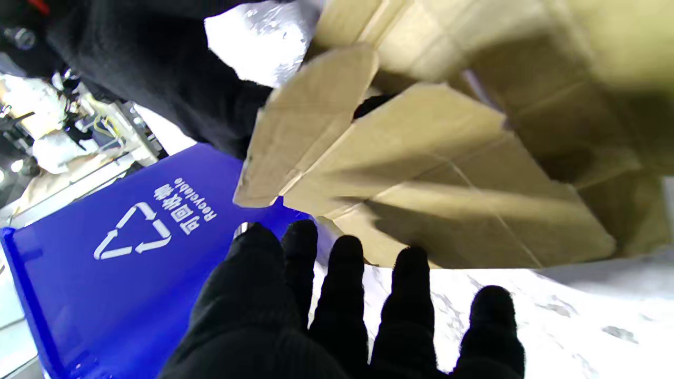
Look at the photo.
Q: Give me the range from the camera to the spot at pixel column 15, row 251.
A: Seen from the camera, the spot at pixel column 15, row 251 lies at a depth of 0.273 m.
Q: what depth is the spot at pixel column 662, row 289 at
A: The photo places the spot at pixel column 662, row 289 at a depth of 0.112 m.
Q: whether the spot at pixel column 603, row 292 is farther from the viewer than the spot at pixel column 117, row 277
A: nope
